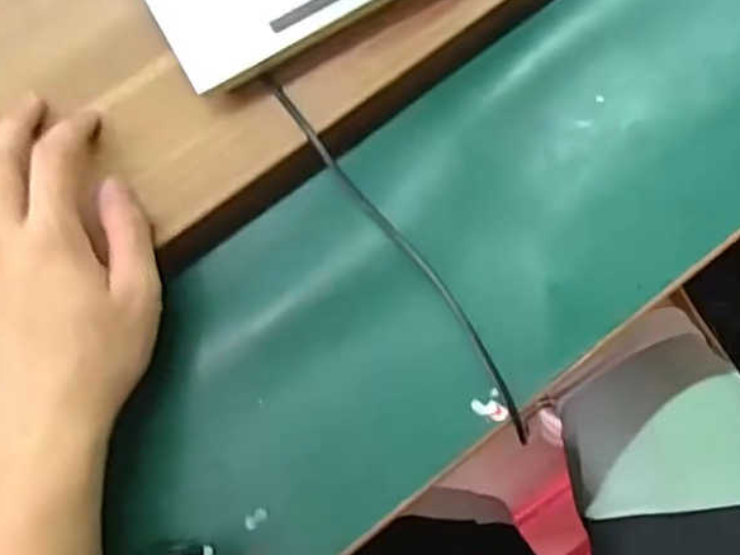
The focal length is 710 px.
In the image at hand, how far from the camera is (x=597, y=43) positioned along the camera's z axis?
392 mm

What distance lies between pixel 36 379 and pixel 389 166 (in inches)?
7.64

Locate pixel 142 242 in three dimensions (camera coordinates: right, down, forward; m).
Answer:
(-0.110, -0.019, 0.393)

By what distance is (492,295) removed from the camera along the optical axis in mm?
384

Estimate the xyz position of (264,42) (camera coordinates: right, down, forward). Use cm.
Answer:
(-5.1, -12.3, 38.1)

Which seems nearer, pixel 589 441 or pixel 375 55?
pixel 375 55

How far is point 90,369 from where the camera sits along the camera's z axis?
366 millimetres

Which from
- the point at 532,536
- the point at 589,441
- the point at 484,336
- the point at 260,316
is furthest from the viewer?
the point at 532,536

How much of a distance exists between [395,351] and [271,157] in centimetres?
13.0

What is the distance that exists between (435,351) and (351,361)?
4.9 cm

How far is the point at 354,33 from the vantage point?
0.40m

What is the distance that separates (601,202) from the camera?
0.38 meters

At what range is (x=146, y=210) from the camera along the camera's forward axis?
400 millimetres

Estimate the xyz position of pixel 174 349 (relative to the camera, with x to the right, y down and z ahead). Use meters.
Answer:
(-0.095, 0.035, 0.397)

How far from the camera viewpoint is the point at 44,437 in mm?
354

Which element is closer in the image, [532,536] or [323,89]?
[323,89]

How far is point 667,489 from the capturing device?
483 mm

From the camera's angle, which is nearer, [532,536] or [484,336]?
[484,336]

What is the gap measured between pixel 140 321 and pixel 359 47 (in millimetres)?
184

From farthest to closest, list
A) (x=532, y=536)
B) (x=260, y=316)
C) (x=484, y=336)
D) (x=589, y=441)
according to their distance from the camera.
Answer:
1. (x=532, y=536)
2. (x=589, y=441)
3. (x=260, y=316)
4. (x=484, y=336)

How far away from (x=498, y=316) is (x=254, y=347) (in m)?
0.14

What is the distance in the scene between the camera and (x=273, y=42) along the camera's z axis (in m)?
0.38

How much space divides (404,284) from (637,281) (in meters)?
0.14
